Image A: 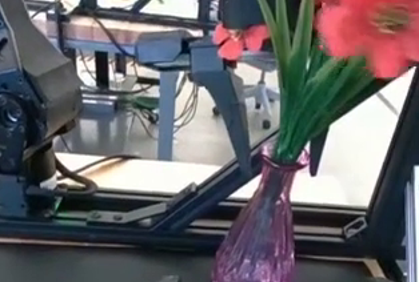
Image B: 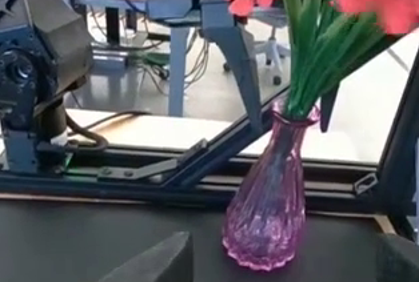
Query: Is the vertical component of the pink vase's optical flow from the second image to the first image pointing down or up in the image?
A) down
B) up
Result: A
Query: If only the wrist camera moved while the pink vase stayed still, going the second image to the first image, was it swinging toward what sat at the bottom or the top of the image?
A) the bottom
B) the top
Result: B
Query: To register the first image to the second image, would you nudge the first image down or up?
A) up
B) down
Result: A
